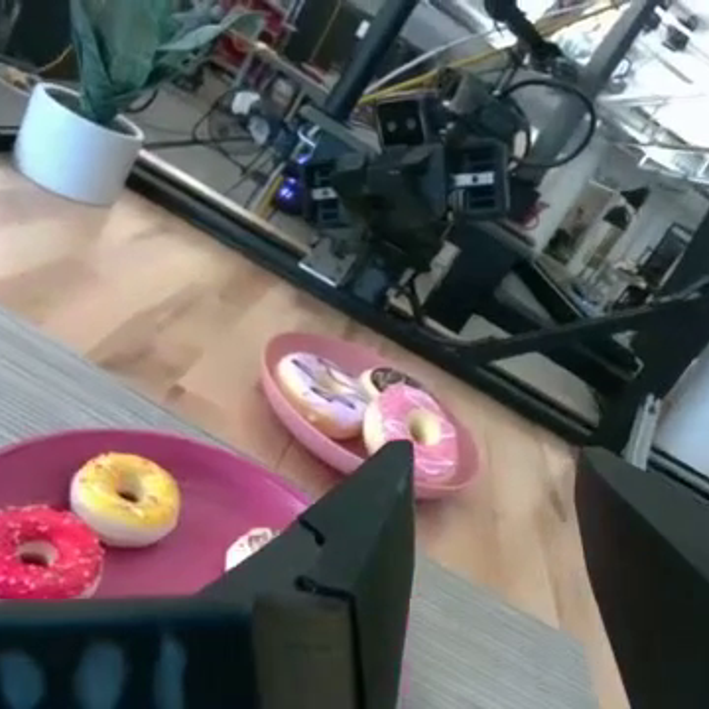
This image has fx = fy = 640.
Based on the image, is the yellow donut at x=123, y=491 more than 10cm across? Reply YES or NO. NO.
left or right: which way should the yellow donut at x=123, y=491 move to be centred horizontally in the shot? right
